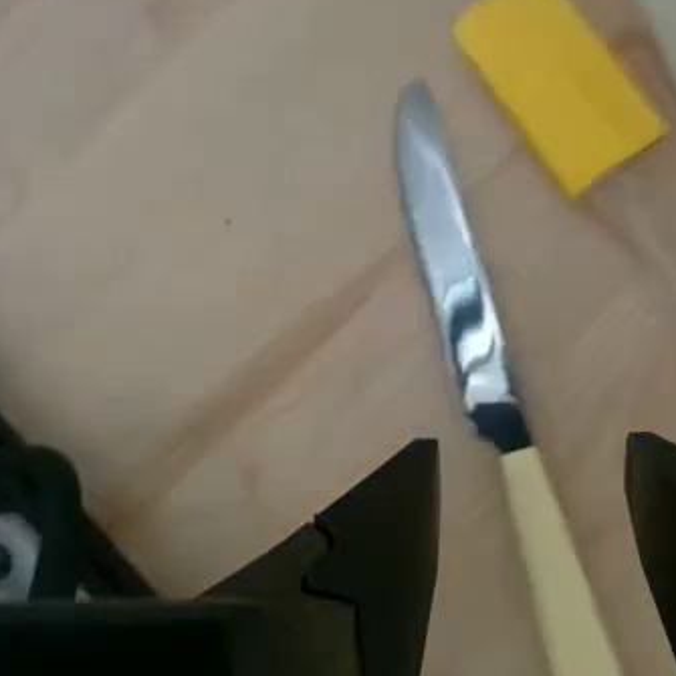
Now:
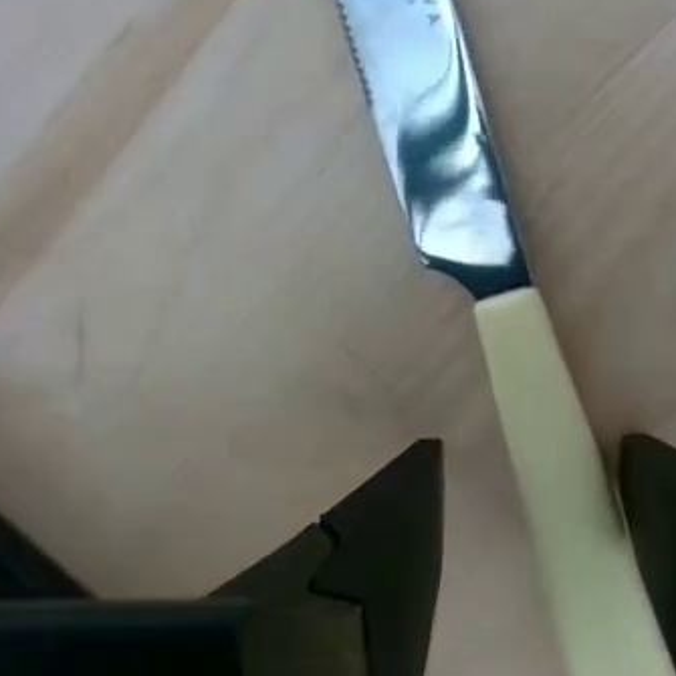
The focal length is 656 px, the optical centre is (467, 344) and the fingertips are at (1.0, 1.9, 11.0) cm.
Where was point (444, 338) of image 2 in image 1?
[478, 484]
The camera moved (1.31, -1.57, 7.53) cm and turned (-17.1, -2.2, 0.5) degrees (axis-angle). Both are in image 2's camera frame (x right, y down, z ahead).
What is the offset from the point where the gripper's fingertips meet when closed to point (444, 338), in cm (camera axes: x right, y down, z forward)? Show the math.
Match in image 1: (478, 484)
Lens distortion: small
Without the rotation = (478, 484) rotated by (17.1, 2.2, -0.5) degrees = (503, 286)
Disparity in x = 503 - 444 = 59 px
Pixels from centre = 503 - 467 = 36 px
Depth = (focal length * move right - pixels from centre * move ahead) / disparity = (656 * 1.31 - 36 * 7.53) / 59 = (859.36 - 271.08) / 59 = 588.28 / 59 = 10.0 cm
Right of the camera = (x - centre x) * depth / focal length = (444 - 467) * 10.0 / 656 = -0.4 cm
Down from the camera = (y - centre y) * depth / focal length = (338 - 344) * 10.0 / 656 = -0.1 cm
From the fingertips = (right, down, depth) - fingertips = (-0.4, -0.1, 10.0) - (1.0, 1.9, 11.0) = (-1.4, -2.0, -1.0) cm
Between the fingers? no
